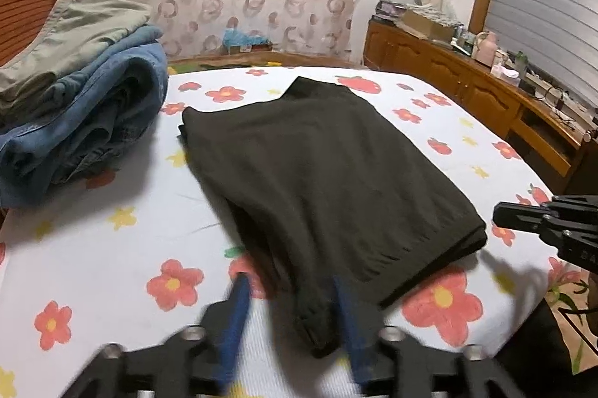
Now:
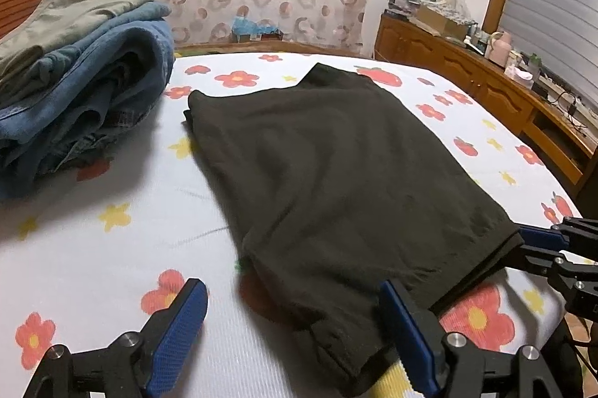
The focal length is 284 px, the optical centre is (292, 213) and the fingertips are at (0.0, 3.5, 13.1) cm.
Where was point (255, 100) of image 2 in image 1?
[242, 113]
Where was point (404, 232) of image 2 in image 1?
[369, 223]
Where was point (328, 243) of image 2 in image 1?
[306, 234]
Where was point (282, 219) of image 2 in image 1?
[266, 215]
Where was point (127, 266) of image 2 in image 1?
[133, 259]
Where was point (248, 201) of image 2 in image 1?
[236, 201]
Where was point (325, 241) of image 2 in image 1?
[304, 232]
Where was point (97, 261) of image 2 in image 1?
[108, 255]
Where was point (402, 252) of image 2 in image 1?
[371, 241]
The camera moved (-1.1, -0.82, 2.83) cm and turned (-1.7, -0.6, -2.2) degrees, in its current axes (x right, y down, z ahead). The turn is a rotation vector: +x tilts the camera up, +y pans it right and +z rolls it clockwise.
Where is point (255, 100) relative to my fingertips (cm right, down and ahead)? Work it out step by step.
In image 1: (242, 113)
Lens distortion: small
Without the rotation = (242, 113) rotated by (1.7, 0.6, 2.2) degrees = (249, 102)
Disparity in x = 249 − 255 = -6 px, too small to triangulate
Depth by eye ≈ 24.8 cm
Right of the camera ≈ -3.4 cm
Down from the camera ≈ -10.6 cm
From the fingertips = (right, down, depth) − fingertips = (-3.4, -10.6, 24.8) − (0.0, 3.5, 13.1) = (-3.4, -14.1, 11.7) cm
If I closed now, would that point be between the fingertips? no
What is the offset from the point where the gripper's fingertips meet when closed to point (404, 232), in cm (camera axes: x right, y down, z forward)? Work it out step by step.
In image 1: (369, 223)
Lens distortion: too large to triangulate
Depth by eye ≈ 15.9 cm
Right of the camera ≈ 6.6 cm
Down from the camera ≈ 1.1 cm
From the fingertips = (right, down, depth) − fingertips = (6.6, 1.1, 15.9) − (0.0, 3.5, 13.1) = (6.6, -2.4, 2.8) cm
If I closed now, would that point be between the fingertips? no
